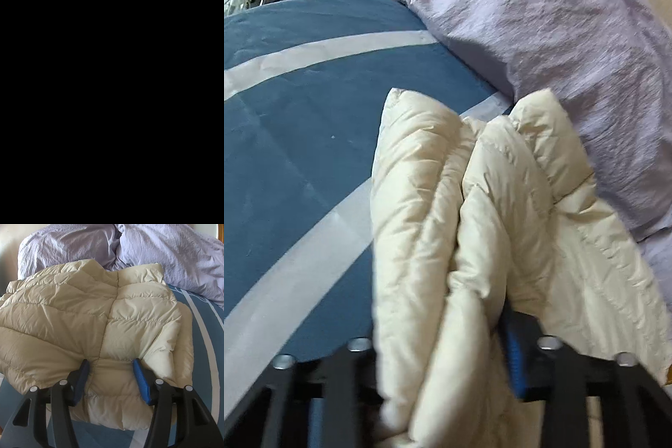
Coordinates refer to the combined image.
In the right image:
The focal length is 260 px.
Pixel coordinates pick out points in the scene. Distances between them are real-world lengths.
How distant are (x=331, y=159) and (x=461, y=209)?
78 millimetres

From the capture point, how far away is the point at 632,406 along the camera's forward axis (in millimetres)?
45

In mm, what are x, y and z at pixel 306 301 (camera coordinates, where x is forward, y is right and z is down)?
(101, -62, 34)

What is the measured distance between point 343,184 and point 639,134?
0.375 metres

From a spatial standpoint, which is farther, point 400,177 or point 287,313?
point 400,177

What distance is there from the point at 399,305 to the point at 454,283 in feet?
0.076

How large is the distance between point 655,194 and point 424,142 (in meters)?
0.416

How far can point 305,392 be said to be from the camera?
0.209 ft

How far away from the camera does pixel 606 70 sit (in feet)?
0.808

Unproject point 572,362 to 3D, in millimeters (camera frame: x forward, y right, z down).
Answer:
(68, 39, 43)

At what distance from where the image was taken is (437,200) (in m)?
0.118

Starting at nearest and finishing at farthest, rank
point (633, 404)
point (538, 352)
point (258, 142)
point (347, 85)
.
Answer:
point (633, 404), point (538, 352), point (258, 142), point (347, 85)

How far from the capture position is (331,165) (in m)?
0.132

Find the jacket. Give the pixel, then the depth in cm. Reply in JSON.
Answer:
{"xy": [457, 216], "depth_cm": 11.9}

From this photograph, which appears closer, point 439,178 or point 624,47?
point 439,178

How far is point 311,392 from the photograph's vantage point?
0.213 feet

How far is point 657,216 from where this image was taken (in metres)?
0.372

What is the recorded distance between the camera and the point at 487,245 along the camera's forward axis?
10.9cm
